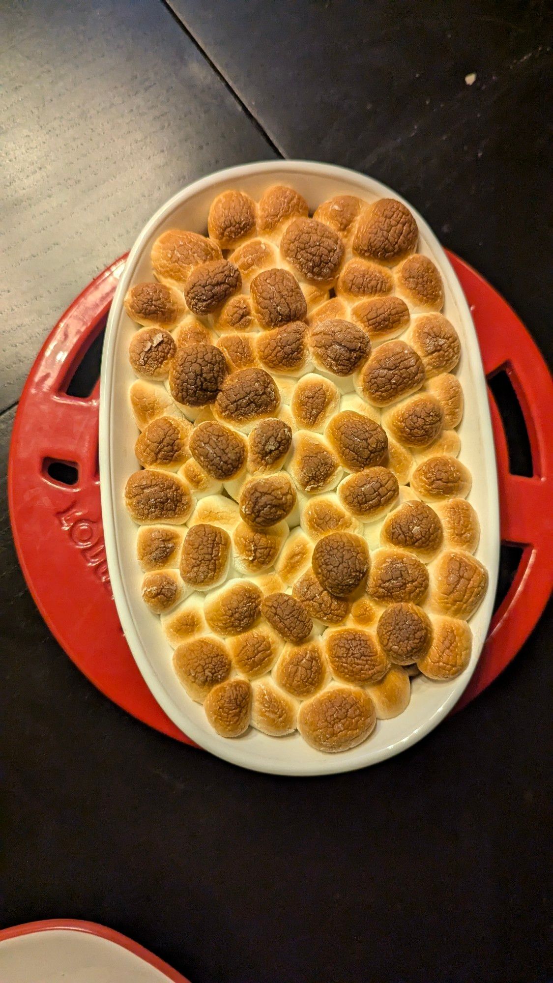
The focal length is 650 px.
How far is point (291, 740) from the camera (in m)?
0.307
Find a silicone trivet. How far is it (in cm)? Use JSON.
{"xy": [79, 517], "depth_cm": 34.7}
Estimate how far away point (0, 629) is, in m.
0.373
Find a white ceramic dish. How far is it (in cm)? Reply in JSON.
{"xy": [124, 465], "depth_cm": 31.0}
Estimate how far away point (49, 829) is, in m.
0.370
